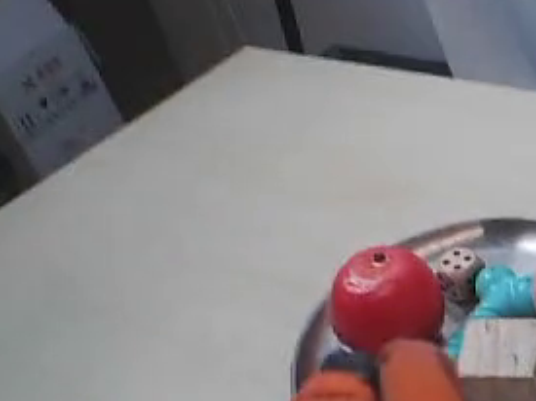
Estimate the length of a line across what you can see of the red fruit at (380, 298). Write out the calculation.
Real span ≈ 7.9 cm
Opposite edges: (330, 309), (440, 285)
Apparent span = √((440 - 330)² + (309 - 285)²) = 113 px
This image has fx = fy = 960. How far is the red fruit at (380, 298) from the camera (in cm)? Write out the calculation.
Distance = focal length · real span / apparent span = 960 · 7.9 / 113 = 67.1 cm
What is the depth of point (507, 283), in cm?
67.3
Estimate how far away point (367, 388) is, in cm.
10.4
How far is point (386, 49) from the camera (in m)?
1.534
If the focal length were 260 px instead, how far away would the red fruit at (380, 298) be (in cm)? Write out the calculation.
Distance = focal length · real span / apparent span = 260 · 7.9 / 113 = 18.2 cm
